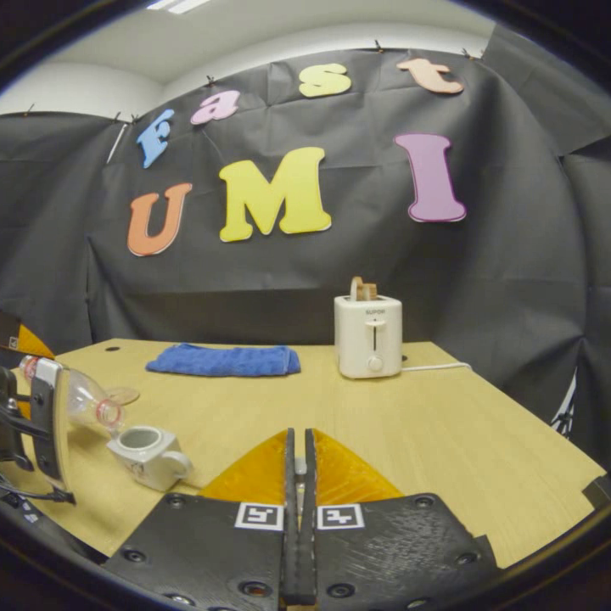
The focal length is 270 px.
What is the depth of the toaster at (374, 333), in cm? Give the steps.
Physical size: about 12.4 cm
Opposite edges: (334, 333), (401, 333)
Size in pixels = 401 - 334 = 67 px
Depth = focal length * physical size / size in pixels = 270 * 12.4 / 67 = 50.0 cm
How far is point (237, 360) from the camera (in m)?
0.578
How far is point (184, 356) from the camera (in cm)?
58.0
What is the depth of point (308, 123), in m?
0.662
